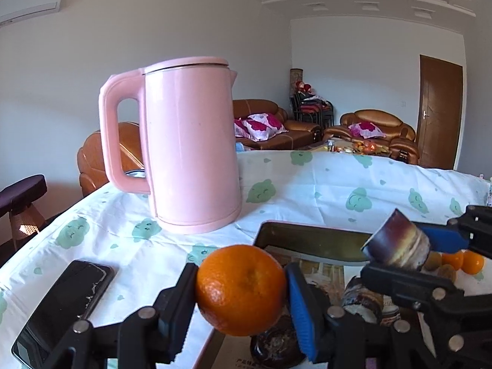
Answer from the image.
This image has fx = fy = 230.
- Quick check: the orange near [240, 282] wider than 8 centimetres?
- No
- From where this photo was taken, how far away is the tall pink kettle in cm? A rough figure will do. Don't use digits.
- Twenty-eight centimetres
- Give the depth of the white cloth near [344, 191] relative to the camera. Use cm. A rough figure will do. Don't use digits.
- Thirty-eight centimetres
- When you look at this photo, can you tell me which of the two, the orange near [240, 282] or the black phone, is positioned farther away from the camera that took it?
- The black phone
